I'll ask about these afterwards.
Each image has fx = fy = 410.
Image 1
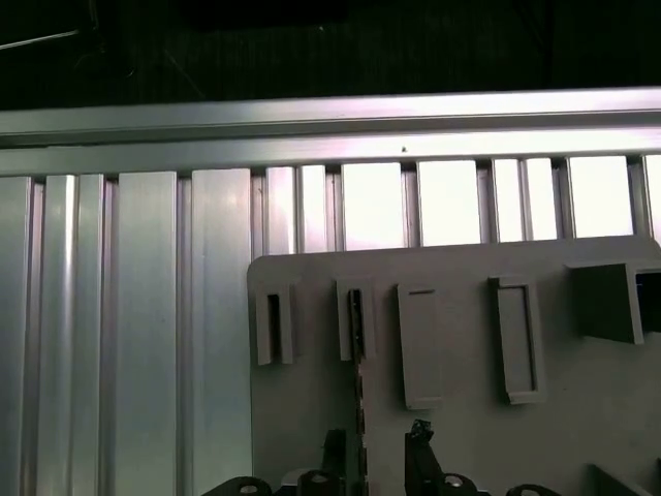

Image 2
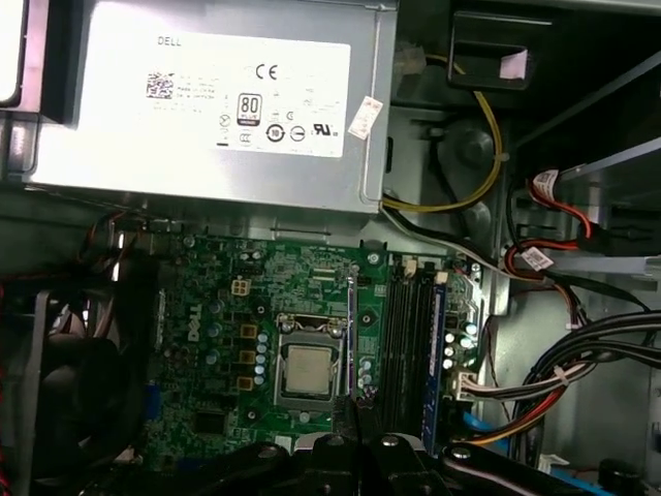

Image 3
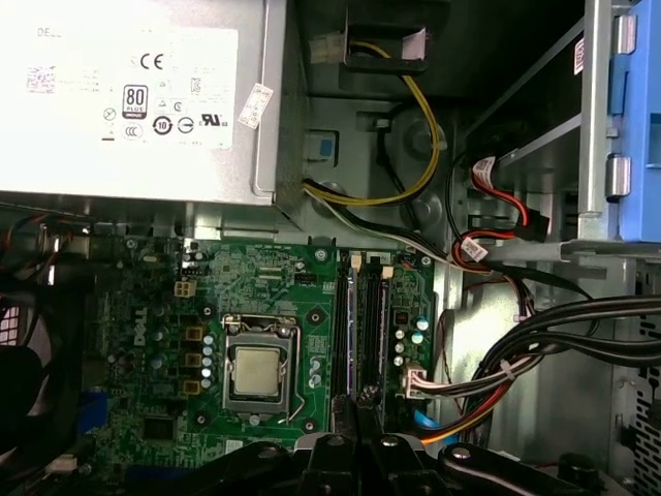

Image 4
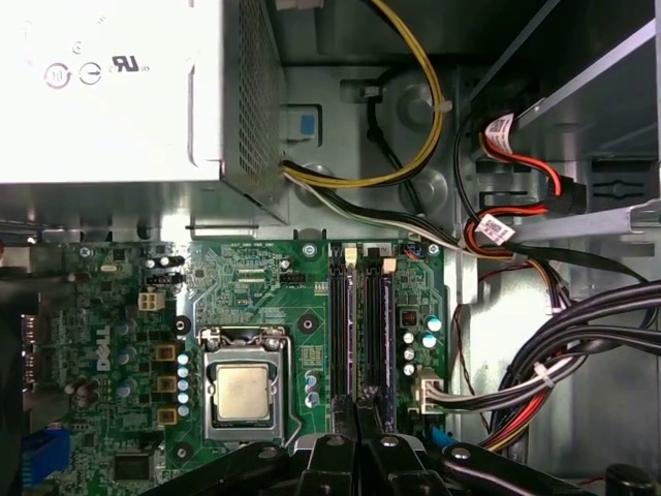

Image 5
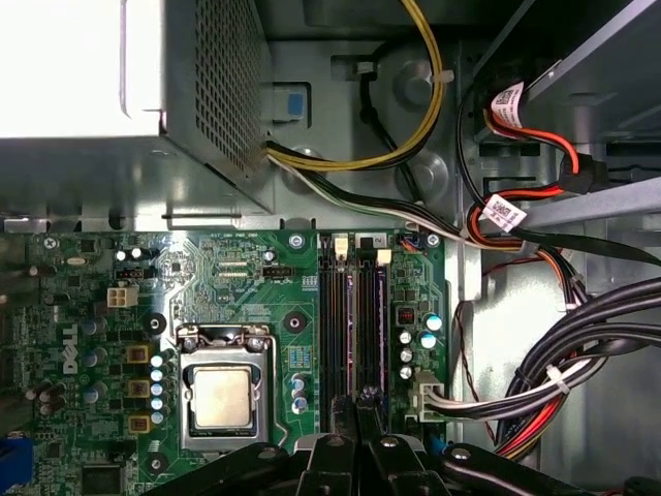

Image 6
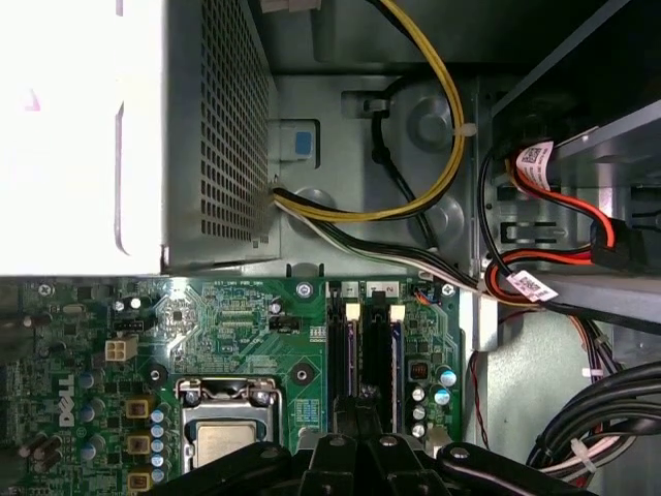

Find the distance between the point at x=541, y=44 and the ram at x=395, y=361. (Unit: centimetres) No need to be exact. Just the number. 16
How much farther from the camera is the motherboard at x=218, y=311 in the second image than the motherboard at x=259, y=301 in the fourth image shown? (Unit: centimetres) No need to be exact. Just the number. 4
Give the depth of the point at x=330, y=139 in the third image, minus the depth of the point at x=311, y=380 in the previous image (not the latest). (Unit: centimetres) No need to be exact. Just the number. 8
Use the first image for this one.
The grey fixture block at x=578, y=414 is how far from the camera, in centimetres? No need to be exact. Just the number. 20
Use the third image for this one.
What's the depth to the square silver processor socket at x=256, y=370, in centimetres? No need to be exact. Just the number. 28
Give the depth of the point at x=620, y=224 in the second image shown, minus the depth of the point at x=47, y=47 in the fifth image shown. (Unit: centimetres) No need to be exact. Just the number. 22
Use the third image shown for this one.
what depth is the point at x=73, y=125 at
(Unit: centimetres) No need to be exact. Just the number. 14
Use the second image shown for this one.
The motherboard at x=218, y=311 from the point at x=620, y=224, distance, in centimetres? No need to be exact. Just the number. 30
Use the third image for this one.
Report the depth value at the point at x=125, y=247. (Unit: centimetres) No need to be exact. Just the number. 28
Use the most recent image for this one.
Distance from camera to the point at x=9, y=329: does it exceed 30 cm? Nope
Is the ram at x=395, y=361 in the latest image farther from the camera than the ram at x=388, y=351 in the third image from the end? Nope
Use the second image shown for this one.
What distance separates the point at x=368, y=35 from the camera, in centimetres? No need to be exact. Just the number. 15
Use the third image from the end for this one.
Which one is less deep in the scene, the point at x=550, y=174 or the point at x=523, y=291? point at x=550, y=174
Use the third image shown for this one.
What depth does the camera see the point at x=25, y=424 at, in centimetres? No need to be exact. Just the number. 20
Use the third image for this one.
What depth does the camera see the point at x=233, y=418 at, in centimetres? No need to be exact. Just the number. 28
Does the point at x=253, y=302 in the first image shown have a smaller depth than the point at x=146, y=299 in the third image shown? Yep
